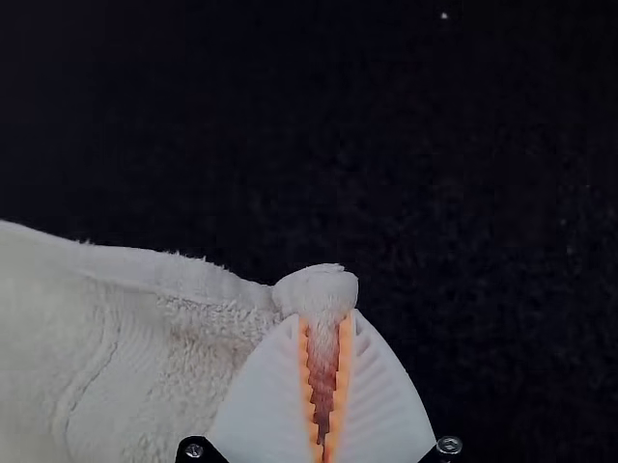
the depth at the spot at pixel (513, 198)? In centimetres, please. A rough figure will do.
About 16 centimetres
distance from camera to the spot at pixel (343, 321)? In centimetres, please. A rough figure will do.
About 10 centimetres
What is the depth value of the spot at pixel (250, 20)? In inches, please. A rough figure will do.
About 8 inches
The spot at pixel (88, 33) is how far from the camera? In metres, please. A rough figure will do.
About 0.24 metres
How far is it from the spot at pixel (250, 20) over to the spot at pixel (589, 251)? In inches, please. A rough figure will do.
About 6 inches
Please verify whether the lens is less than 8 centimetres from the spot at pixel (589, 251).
No
